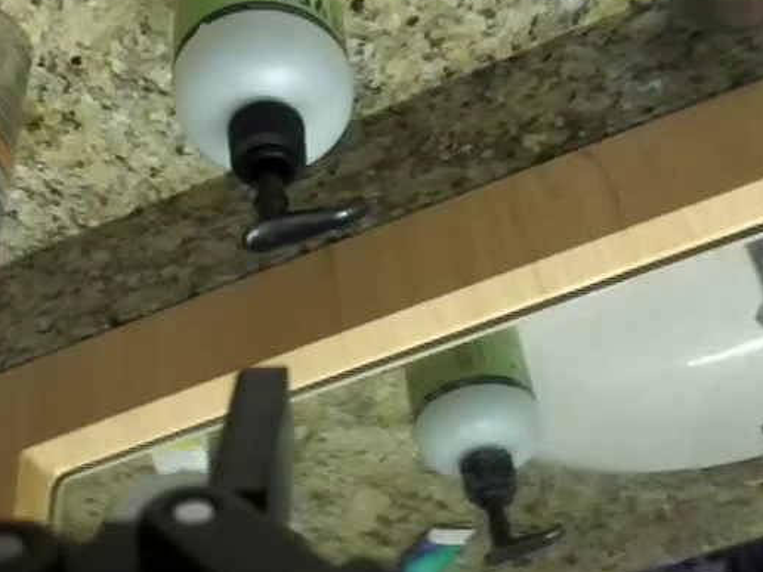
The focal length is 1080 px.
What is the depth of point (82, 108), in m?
0.529
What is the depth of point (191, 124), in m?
0.390
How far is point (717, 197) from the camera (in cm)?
42.0
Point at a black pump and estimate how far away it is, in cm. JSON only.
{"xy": [266, 123], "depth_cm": 36.9}
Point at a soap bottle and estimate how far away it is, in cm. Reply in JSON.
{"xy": [260, 56], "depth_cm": 37.1}
